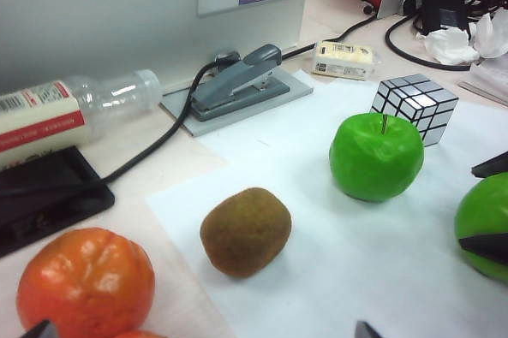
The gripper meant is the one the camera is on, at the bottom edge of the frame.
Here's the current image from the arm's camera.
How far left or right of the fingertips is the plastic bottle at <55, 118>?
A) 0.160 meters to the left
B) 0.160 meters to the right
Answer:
A) 0.160 meters to the left
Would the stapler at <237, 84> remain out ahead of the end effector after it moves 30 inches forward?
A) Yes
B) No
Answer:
B) No
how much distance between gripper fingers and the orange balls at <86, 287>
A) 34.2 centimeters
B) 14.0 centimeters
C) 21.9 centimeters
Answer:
B) 14.0 centimeters
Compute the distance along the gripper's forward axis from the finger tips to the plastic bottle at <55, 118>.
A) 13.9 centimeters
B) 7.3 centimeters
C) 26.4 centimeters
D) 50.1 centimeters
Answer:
C) 26.4 centimeters
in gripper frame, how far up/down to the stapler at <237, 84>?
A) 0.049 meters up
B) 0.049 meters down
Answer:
B) 0.049 meters down
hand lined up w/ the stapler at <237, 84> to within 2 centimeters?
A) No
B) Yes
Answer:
A) No
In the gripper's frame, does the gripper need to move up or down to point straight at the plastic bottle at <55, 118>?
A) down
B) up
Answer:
A) down
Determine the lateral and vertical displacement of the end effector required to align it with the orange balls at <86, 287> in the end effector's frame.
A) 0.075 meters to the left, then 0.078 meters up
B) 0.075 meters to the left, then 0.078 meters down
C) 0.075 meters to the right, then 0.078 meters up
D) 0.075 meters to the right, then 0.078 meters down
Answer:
B) 0.075 meters to the left, then 0.078 meters down
